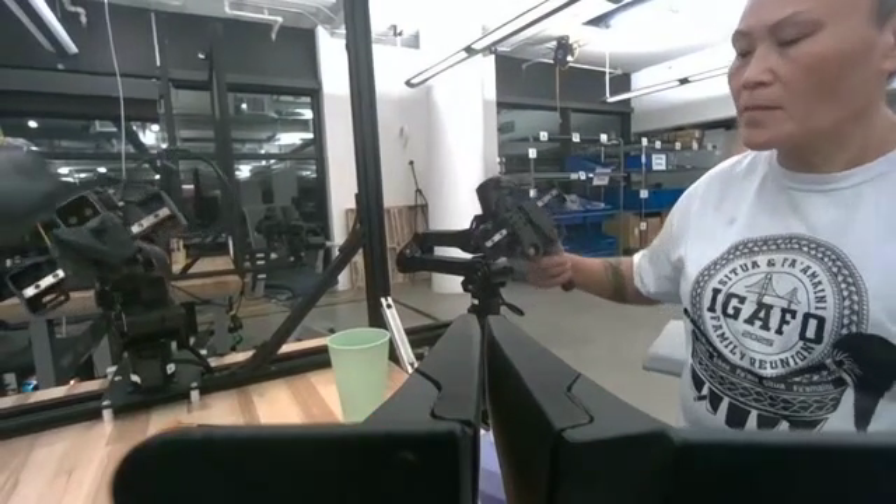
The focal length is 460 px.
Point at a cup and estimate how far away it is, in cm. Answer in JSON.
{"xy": [368, 370], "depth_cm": 56.1}
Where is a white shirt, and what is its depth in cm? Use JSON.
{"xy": [770, 256], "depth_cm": 52.0}
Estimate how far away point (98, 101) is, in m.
3.755
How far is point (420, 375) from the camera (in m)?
0.073
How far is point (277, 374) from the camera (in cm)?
73.9
